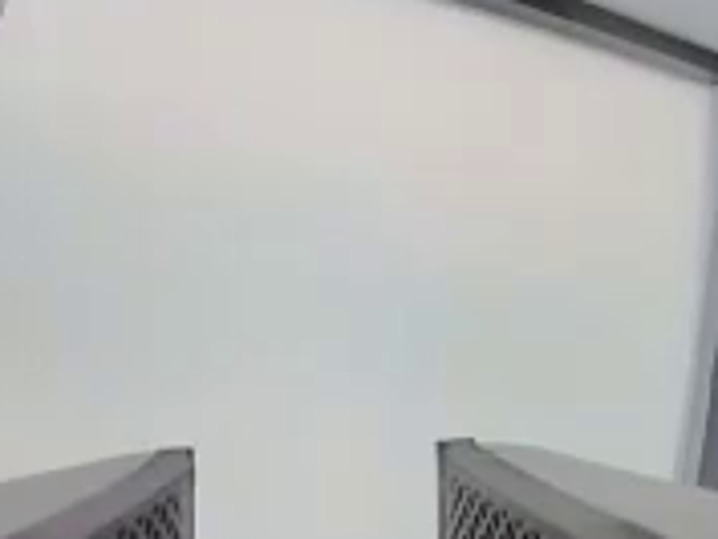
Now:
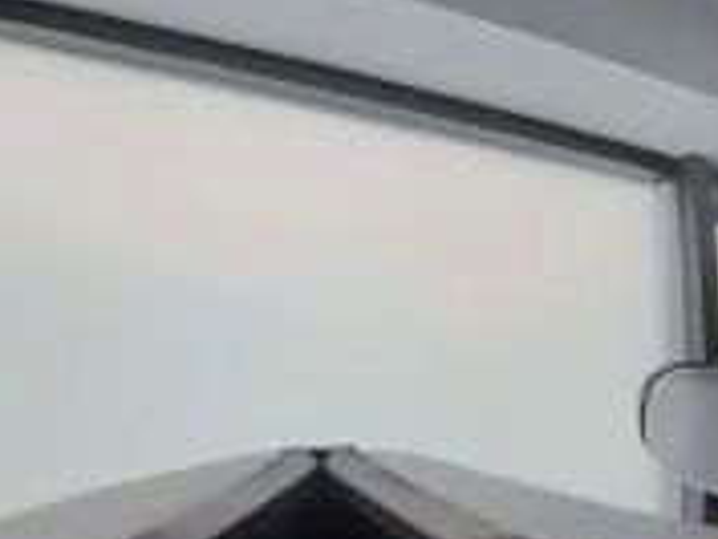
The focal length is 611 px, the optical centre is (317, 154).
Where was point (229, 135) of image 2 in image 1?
[284, 6]
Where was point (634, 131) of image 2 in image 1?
[697, 29]
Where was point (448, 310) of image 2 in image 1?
[497, 195]
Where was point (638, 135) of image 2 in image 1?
[701, 33]
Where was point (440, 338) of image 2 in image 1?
[487, 223]
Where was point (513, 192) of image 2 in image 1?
[568, 82]
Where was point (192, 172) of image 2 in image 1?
[246, 41]
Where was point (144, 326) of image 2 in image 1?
[193, 194]
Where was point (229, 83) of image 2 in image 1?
out of view
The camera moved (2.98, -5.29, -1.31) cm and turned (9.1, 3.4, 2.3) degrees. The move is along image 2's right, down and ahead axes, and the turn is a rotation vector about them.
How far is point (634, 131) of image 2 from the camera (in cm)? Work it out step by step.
In image 1: (697, 29)
Lens distortion: too large to triangulate
Depth by eye ≈ 124.9 cm
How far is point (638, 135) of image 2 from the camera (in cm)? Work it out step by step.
In image 1: (701, 33)
Lens distortion: too large to triangulate
Depth by eye ≈ 127.0 cm
